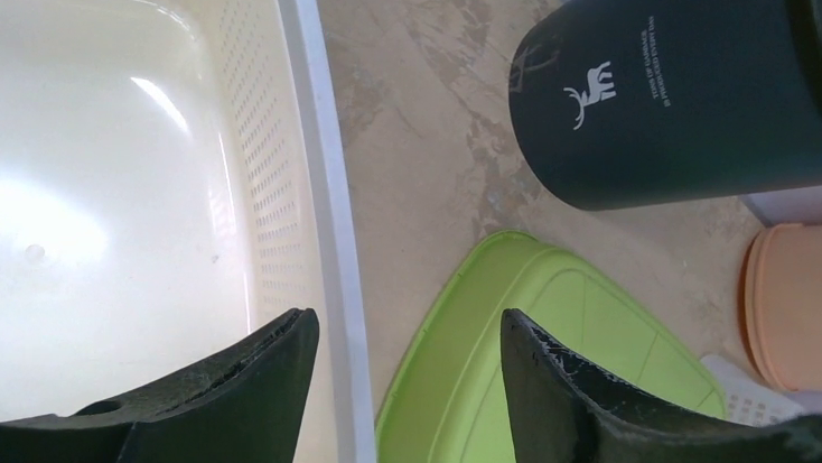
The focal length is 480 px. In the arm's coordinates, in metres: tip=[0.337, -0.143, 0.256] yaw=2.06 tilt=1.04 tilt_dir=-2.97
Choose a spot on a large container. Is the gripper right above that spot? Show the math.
Large container: pixel (153, 224)
Going straight down, the gripper lands at: (356, 314)
Offset right in the image ≈ -0.076 m
Offset up in the image ≈ 0.054 m
Image right, in the arm's axes = (cos(yaw), sin(yaw)) = (cos(2.06), sin(2.06)) = (-0.470, 0.883)
Image up, in the arm's axes = (-sin(yaw), cos(yaw)) = (-0.883, -0.470)
Move = offset right · image right + offset up · image up = -0.076 · (-0.470, 0.883) + 0.054 · (-0.883, -0.470) = (-0.012, -0.092) m
Target = tip + move = (0.337, -0.143) + (-0.012, -0.092) = (0.325, -0.235) m
Length of the move = √((-0.012)² + (-0.092)²) = 0.093 m
Lined up (within 0.02 m)? 0.093 ≥ 0.02, so no
